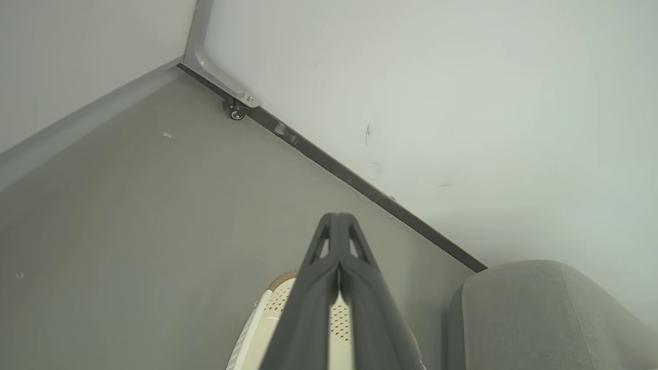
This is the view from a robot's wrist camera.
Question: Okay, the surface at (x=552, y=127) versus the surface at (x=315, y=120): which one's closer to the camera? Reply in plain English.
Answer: Between the surface at (x=552, y=127) and the surface at (x=315, y=120), the one closer to the camera is the surface at (x=552, y=127).

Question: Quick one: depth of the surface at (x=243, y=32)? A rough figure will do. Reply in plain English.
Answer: The estimated depth of the surface at (x=243, y=32) from the camera is 720mm.

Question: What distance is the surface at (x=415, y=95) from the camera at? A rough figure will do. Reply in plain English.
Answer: The photo places the surface at (x=415, y=95) at a depth of 686mm.

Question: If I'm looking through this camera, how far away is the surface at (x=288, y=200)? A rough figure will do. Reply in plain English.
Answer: Measured from the camera, the surface at (x=288, y=200) is 738mm away.

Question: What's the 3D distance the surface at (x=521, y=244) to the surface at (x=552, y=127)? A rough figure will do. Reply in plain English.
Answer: Straight-line distance, the surface at (x=521, y=244) to the surface at (x=552, y=127): 397mm.

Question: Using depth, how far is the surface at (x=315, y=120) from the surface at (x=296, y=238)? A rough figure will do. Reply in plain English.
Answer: A string stretched from the surface at (x=315, y=120) to the surface at (x=296, y=238) would measure 342mm.

